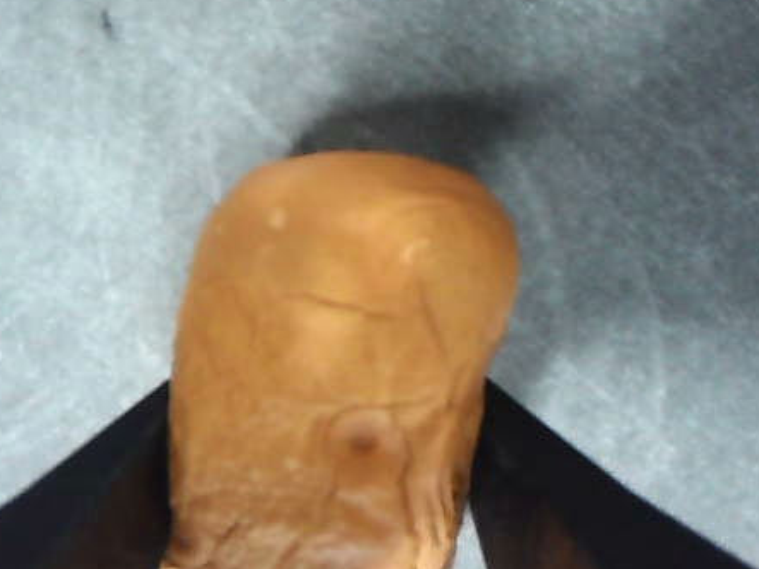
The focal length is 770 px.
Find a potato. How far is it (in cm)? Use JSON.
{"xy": [338, 357], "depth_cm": 9.6}
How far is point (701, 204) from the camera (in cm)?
13.2
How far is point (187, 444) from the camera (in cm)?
10.5
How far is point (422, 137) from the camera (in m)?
0.134
